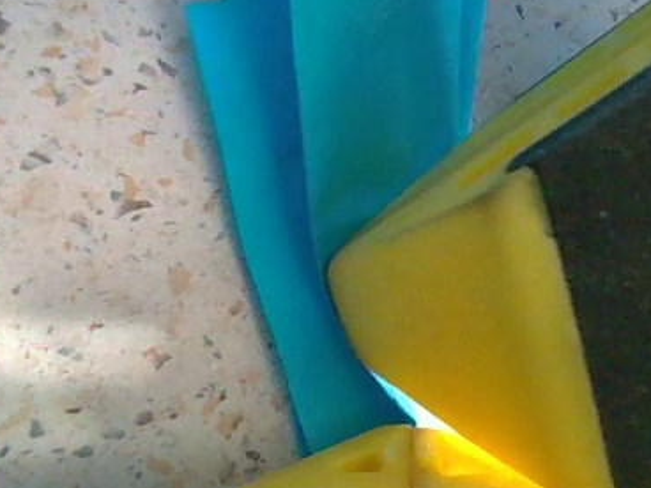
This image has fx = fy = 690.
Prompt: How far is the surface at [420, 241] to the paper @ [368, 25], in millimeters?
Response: 43 millimeters.

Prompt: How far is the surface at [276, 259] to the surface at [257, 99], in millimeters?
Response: 22 millimeters.

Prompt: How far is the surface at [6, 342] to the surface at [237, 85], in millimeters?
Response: 42 millimeters.

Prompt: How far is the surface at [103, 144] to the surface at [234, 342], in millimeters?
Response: 30 millimeters.

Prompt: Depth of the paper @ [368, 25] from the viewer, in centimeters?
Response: 9.8 centimeters.

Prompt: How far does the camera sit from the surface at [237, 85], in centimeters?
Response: 9.4 centimeters.

